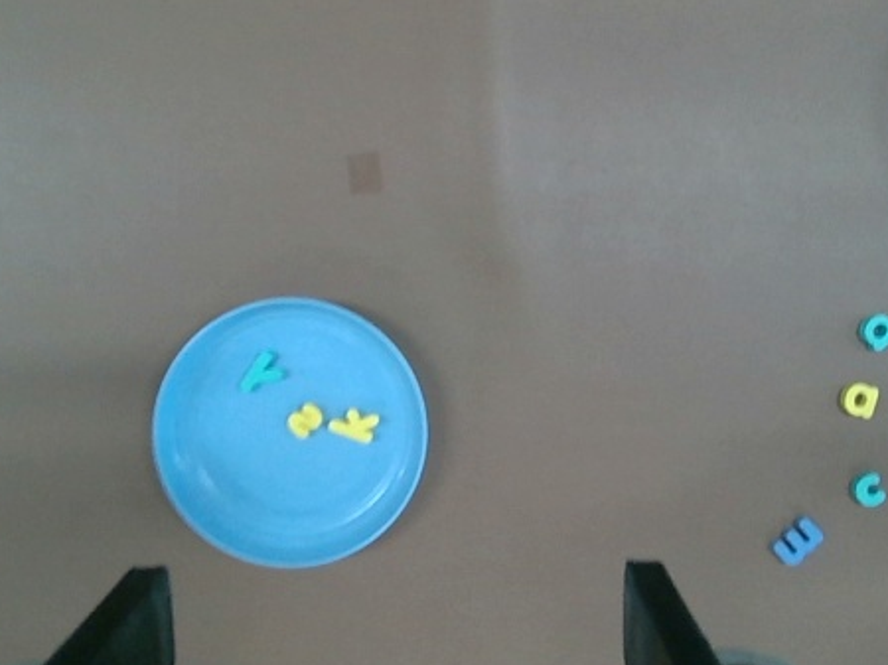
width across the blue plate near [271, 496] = 19.8 centimeters
